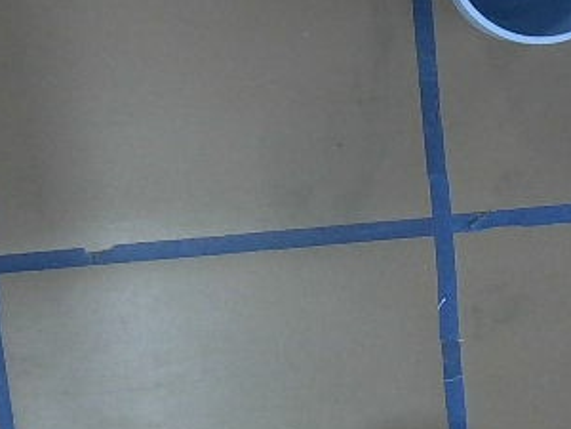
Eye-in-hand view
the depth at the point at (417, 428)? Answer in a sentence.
The camera is separated from the point at (417, 428) by 47.5 centimetres.

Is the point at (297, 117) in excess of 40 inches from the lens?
no

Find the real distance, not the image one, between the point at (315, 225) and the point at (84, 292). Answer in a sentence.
The point at (84, 292) lies at a distance from the point at (315, 225) of about 12.9 centimetres.

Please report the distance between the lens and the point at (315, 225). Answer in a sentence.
The point at (315, 225) lies at roughly 46.5 centimetres from the camera.

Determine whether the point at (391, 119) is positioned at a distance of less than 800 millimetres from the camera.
yes

